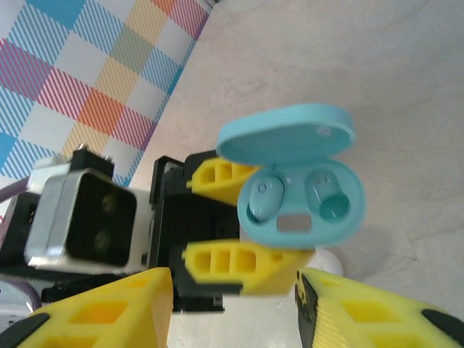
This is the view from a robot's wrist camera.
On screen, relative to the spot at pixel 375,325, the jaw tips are higher.
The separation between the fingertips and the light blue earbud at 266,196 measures 0.05 m.
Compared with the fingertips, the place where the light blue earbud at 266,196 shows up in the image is higher.
